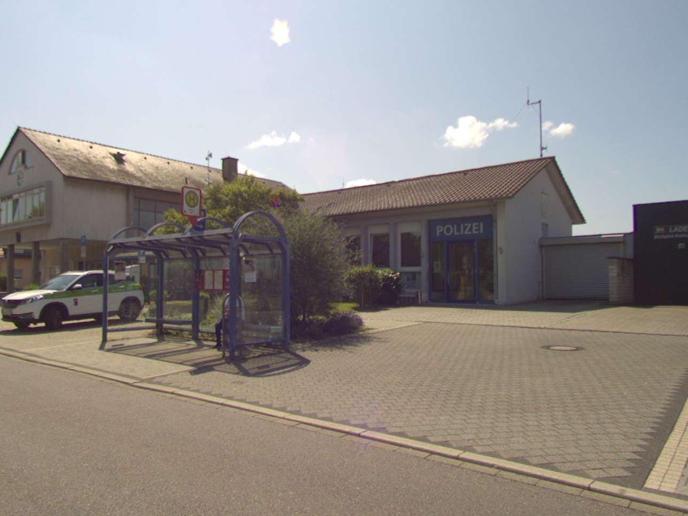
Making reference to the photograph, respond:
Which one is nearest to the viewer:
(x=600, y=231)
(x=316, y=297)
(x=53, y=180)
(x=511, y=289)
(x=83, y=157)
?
(x=316, y=297)

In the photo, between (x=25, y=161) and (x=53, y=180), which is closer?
(x=53, y=180)

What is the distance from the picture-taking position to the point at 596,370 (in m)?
8.31

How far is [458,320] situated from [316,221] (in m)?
5.46

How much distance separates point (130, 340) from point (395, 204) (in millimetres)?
14331

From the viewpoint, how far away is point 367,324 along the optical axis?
14.3 metres

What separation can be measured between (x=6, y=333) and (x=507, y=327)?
13.0 metres

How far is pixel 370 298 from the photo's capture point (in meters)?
20.6

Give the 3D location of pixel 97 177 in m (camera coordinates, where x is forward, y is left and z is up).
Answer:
(31.43, 15.09, 4.81)

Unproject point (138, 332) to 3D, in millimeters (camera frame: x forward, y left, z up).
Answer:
(13376, 5341, -1880)

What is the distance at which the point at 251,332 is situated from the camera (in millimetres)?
11328

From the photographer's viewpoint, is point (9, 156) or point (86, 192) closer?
point (86, 192)

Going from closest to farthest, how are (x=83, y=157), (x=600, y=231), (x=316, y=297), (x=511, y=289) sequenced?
(x=316, y=297)
(x=511, y=289)
(x=600, y=231)
(x=83, y=157)

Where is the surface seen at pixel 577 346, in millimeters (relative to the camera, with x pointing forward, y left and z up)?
(10476, -4294, -1605)

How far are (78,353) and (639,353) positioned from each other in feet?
33.7

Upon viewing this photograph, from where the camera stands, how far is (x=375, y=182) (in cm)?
3049

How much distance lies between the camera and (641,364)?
8671mm

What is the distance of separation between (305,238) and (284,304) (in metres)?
1.63

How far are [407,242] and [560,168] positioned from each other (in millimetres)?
7809

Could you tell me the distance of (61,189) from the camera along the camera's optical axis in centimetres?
3007

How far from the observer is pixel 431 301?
22.6 metres

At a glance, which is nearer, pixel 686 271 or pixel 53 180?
pixel 686 271

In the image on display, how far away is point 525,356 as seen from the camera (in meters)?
9.48
